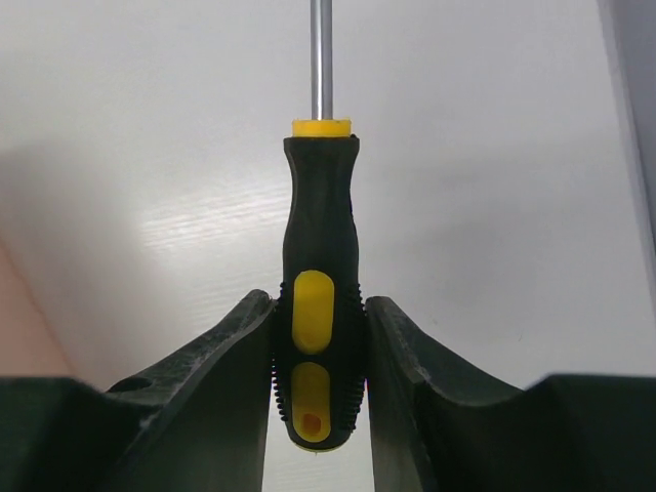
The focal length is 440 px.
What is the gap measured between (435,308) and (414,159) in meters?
0.101

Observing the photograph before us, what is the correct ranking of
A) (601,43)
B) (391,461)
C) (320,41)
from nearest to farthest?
(391,461) < (320,41) < (601,43)

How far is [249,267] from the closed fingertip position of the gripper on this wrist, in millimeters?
163

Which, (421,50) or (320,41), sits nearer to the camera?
(320,41)

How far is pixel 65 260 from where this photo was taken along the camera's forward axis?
12.12 inches

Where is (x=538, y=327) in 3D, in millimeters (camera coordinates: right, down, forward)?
(144, 56, 300)

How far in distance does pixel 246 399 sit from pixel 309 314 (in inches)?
1.40

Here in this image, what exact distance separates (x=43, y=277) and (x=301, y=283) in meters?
0.270

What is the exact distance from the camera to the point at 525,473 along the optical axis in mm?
39

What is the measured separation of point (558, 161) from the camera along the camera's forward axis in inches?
11.30

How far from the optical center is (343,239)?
0.123m

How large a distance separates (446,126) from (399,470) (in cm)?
24.6

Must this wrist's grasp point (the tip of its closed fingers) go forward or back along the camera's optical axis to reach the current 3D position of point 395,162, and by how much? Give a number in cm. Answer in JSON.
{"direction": "forward", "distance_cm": 14.1}

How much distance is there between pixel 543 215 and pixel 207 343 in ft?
0.860

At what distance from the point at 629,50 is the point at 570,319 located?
0.190 metres

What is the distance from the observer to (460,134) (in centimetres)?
28.7

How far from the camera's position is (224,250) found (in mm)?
303

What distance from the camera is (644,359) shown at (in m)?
0.300

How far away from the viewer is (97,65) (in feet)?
0.956

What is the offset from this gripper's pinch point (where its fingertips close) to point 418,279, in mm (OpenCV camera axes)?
(64, 5, 150)

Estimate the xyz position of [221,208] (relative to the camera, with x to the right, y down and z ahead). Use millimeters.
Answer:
(-72, -25, 300)

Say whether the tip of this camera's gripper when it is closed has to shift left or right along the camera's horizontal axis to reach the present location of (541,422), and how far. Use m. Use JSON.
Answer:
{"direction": "right", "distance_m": 0.020}

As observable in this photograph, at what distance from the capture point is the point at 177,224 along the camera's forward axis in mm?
302

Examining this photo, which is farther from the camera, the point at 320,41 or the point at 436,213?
the point at 436,213

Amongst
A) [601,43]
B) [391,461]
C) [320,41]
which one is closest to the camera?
[391,461]

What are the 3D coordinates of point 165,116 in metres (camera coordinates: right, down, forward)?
(-0.108, -0.086, 0.293)
